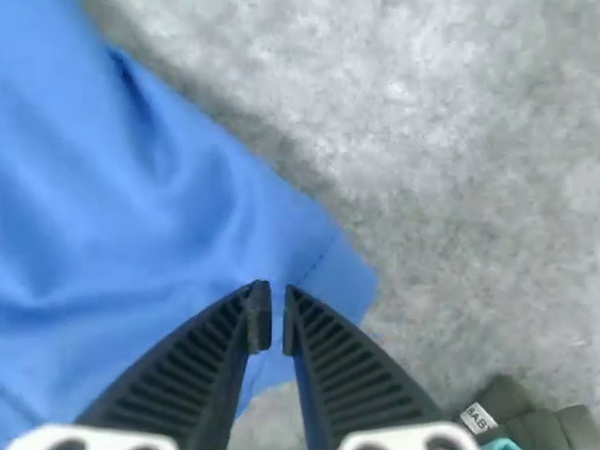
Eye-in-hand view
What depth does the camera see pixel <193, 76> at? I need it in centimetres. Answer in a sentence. Pixel <193, 76> appears at a camera distance of 14.4 cm.
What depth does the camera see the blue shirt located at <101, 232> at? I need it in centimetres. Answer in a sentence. The blue shirt located at <101, 232> appears at a camera distance of 13.8 cm.
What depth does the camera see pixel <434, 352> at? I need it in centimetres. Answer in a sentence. Pixel <434, 352> appears at a camera distance of 18.7 cm.
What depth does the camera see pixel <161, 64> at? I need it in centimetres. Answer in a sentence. Pixel <161, 64> appears at a camera distance of 14.2 cm.
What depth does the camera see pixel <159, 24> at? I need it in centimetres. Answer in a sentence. Pixel <159, 24> appears at a camera distance of 13.8 cm.
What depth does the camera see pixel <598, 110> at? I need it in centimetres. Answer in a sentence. Pixel <598, 110> appears at a camera distance of 16.4 cm.
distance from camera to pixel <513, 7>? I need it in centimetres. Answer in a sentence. Along the camera's viewing axis, pixel <513, 7> is 15.0 cm out.
